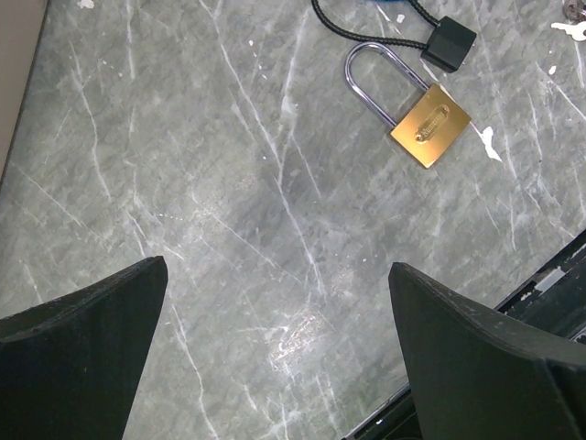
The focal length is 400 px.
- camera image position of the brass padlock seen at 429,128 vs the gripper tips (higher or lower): higher
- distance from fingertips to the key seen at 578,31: 368 mm
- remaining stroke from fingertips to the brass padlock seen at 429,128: 190 mm
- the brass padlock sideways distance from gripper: right 119 mm
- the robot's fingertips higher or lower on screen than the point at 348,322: higher
